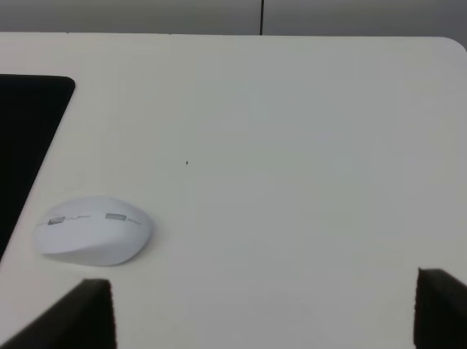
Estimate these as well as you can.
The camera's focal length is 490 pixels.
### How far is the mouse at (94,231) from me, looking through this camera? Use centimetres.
38.4 centimetres

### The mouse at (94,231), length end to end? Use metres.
0.090 metres

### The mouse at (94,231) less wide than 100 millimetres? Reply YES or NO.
YES

